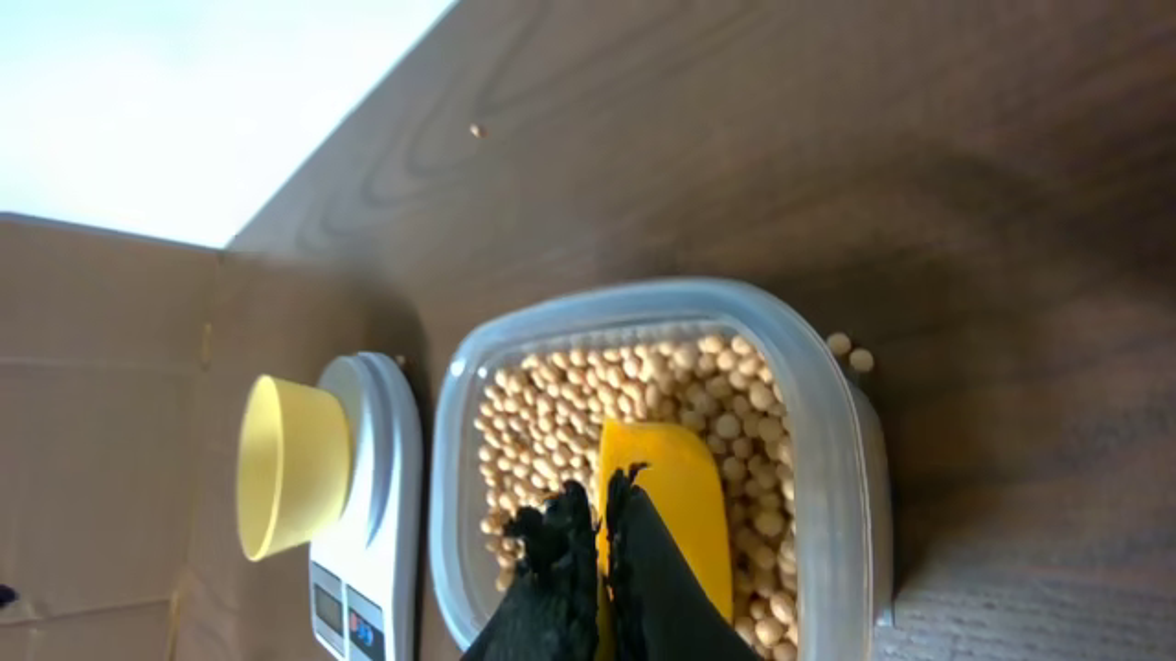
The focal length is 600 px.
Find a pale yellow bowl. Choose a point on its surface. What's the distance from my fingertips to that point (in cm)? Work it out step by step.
Where the fingertips would meet: pixel (581, 545), depth ~ 9.5 cm
Pale yellow bowl: pixel (296, 437), depth ~ 35.9 cm
Forward = object depth - fingertip depth = 35.9 - 9.5 = 26.4 cm
Right of the fingertips ~ -17.2 cm
Down from the fingertips ~ 3.2 cm
Straight-line distance = sqrt(forward**2 + right**2 + down**2) = sqrt(26.4**2 + (-17.2)**2 + 3.2**2) = 31.7 cm
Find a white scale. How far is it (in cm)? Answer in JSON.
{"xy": [364, 549], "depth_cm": 39.0}
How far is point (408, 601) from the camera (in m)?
0.371
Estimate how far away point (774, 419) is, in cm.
15.0
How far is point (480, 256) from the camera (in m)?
0.370
